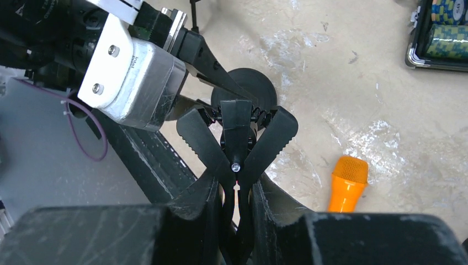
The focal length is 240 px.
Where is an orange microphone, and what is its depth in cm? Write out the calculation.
Pixel: (350, 173)
Opposite edges: (332, 183), (365, 186)
Span in the image = sqrt((365 - 332)**2 + (186 - 183)**2) = 33 px
Actual span ~ 4.3 cm
Depth = focal length * actual span / span in the image = 240 * 4.3 / 33 = 31.3 cm
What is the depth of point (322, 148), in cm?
38.3
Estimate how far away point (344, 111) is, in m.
0.373
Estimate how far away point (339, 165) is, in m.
0.343
